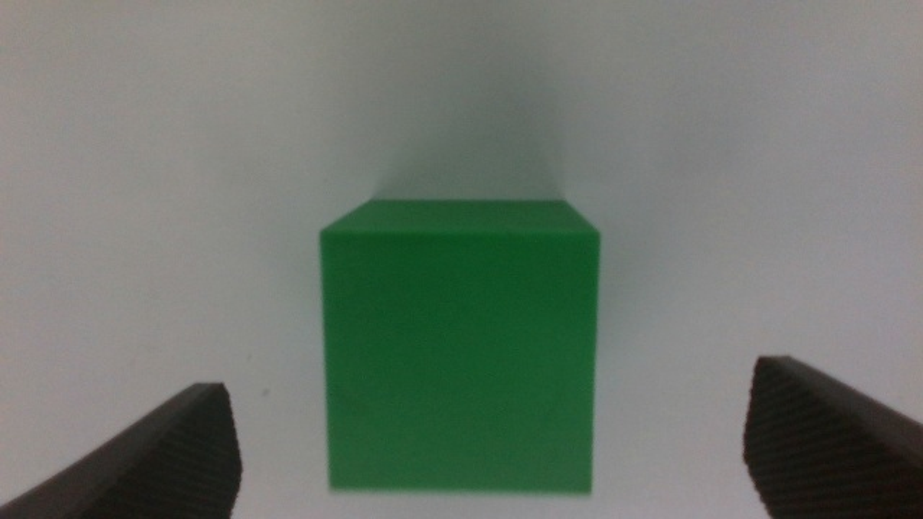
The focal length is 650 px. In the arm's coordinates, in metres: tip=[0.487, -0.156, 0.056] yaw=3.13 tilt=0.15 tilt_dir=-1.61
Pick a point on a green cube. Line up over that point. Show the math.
Green cube: at (459, 278)
Where the gripper would land: (482, 426)
Offset right in the picture ≈ -0.003 m
Offset up in the picture ≈ 0.028 m
Picture right, in the arm's axes = (cos(yaw), sin(yaw)) = (cos(3.13), sin(3.13)) = (-1.000, 0.012)
Picture up, in the arm's axes = (-sin(yaw), cos(yaw)) = (-0.012, -1.000)
Move = offset right * picture right + offset up * picture up = -0.003 * (-1.000, 0.012) + 0.028 * (-0.012, -1.000) = (0.003, -0.028) m
Goal = tip + move = (0.487, -0.156) + (0.003, -0.028) = (0.490, -0.184) m
Distance to move = sqrt(0.003^2 + (-0.028)^2) = 0.028 m
Lined up to begin with (within 0.02 m)? 0.028 >= 0.02, so no
